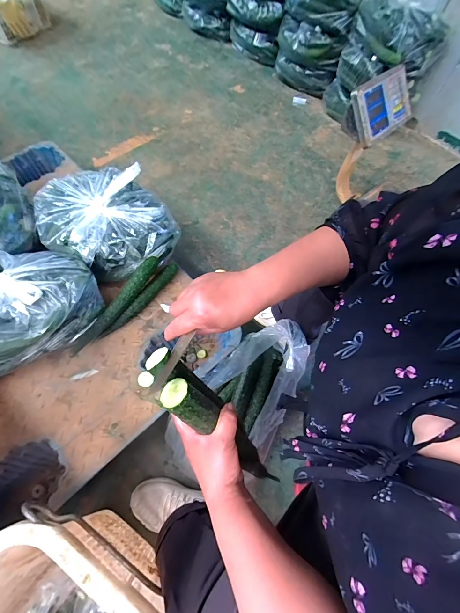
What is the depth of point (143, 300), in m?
0.731
